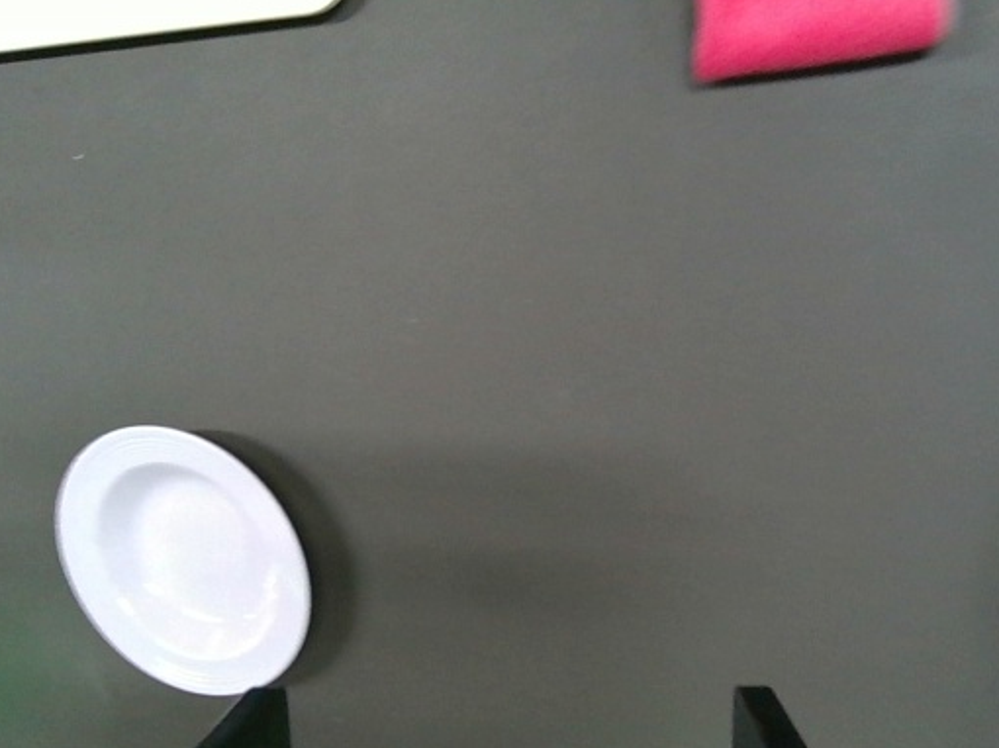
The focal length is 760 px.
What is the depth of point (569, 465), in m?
0.498
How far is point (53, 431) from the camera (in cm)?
61.2
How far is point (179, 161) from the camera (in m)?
0.510
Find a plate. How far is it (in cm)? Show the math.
Location: (181, 555)
Endpoints: (78, 455), (287, 664)
Size in pixels = sqrt((287 - 78)**2 + (664 - 455)**2) = 296 px
True size ~ 22.4 cm
Distance from the camera = focal length * true size / size in pixels = 760 * 22.4 / 296 = 57.5 cm
